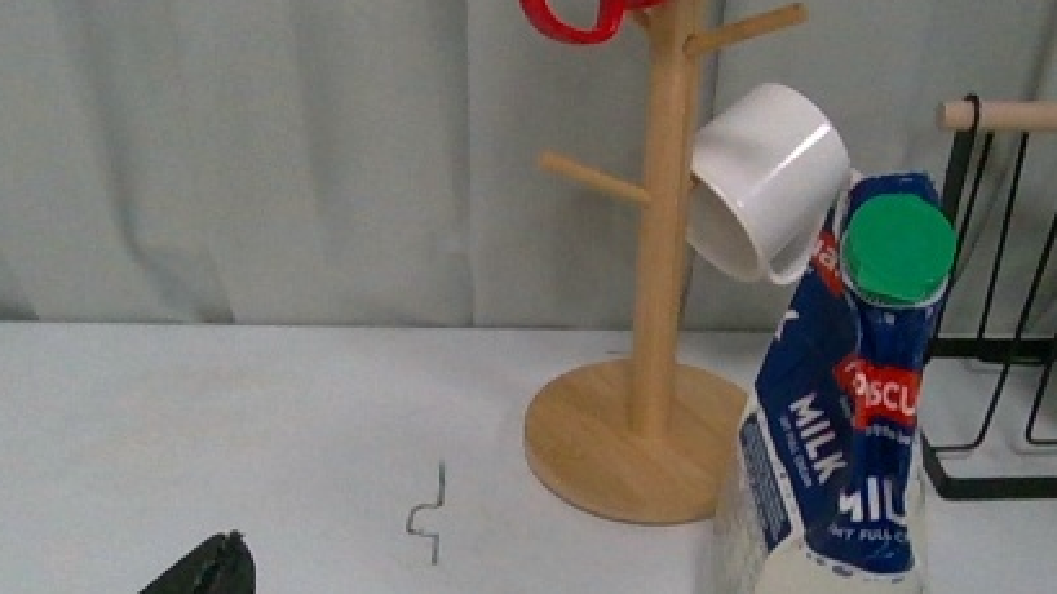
Would getting the green cap at (898, 241) to the wooden mug tree involve moving it closer to the camera or farther from the camera?
farther

Does the green cap at (898, 241) need to be pushed right or left to be horizontally centred in the photo?
left

Is the 10 millimeters finger gap too small to fit the green cap at (898, 241)? (Y/N)
Y.

In the image, going from the green cap at (898, 241) to the wooden mug tree, is the direction up or down?
down

